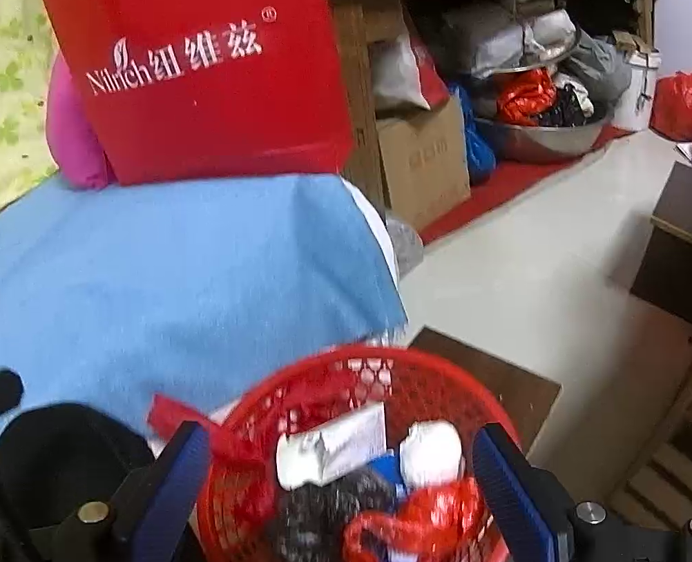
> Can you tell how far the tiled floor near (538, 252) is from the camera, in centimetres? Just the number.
94.9
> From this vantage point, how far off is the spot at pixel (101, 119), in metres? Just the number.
0.474
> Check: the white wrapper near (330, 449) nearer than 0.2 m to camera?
Nope
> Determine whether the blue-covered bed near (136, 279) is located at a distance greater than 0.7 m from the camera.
Nope
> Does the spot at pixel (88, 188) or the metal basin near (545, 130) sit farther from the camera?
metal basin near (545, 130)
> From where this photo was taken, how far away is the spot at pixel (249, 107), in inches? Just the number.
16.6
